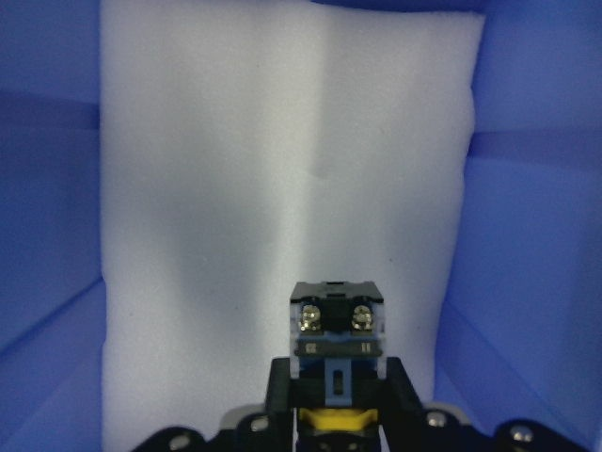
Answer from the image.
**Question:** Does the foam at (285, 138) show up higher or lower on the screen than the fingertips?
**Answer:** Higher.

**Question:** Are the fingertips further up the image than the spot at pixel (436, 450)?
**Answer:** Yes.

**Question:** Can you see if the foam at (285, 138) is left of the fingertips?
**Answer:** Yes.

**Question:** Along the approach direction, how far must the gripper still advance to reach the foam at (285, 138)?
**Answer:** 0.073 m.

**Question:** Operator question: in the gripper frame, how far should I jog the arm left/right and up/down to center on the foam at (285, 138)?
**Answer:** Left 0.021 m, up 0.094 m.

